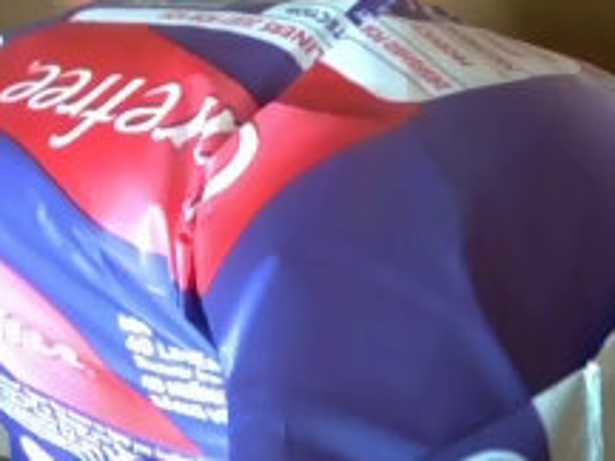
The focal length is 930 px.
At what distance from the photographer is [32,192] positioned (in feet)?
0.34

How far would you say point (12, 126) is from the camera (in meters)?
0.11

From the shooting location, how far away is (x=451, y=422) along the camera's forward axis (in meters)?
0.07

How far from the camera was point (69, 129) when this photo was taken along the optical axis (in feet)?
0.35

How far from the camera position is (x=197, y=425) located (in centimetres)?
10.4

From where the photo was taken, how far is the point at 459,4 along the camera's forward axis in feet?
0.73
